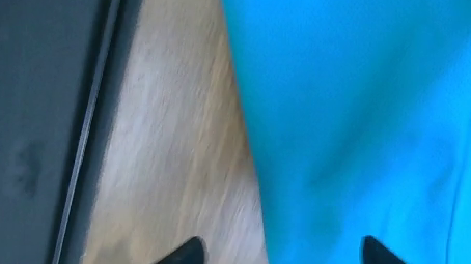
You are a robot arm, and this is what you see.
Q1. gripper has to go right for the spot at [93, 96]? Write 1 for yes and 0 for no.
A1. 0

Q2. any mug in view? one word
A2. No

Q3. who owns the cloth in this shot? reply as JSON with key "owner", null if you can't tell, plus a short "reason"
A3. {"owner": null, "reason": "can't tell ownership from the photo"}

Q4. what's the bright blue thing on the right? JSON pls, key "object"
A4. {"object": "cloth"}

